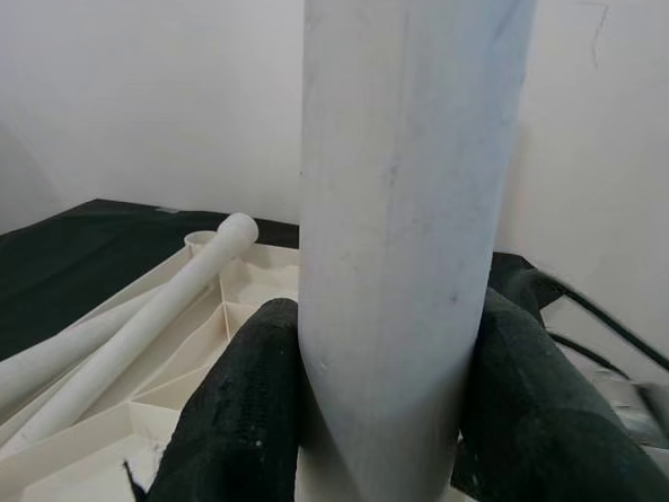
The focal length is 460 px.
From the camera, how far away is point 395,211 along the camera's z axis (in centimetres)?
6.1

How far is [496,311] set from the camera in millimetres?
77

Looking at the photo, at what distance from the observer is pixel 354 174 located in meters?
0.061

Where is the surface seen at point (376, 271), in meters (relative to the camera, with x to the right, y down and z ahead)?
(0.006, 0.003, 0.063)

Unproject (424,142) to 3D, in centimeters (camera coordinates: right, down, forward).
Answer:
(1.2, -1.4, 5.8)

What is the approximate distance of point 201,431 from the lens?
0.197 feet

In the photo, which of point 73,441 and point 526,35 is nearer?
point 526,35

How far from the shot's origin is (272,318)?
81mm

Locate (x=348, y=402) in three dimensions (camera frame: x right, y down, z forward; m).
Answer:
(0.002, 0.024, 0.071)

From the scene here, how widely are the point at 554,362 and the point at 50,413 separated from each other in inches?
15.27

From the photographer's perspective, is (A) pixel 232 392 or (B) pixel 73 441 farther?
(B) pixel 73 441

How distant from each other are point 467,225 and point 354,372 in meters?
0.027

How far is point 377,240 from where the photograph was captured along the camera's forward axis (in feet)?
0.204

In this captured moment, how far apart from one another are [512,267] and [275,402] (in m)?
0.631

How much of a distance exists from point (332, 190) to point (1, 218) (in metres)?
1.024

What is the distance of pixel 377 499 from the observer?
0.076 metres

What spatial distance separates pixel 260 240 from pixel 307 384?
2.057 feet

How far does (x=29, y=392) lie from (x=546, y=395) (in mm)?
421

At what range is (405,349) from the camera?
0.217 feet

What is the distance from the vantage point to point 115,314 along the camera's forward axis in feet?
1.459
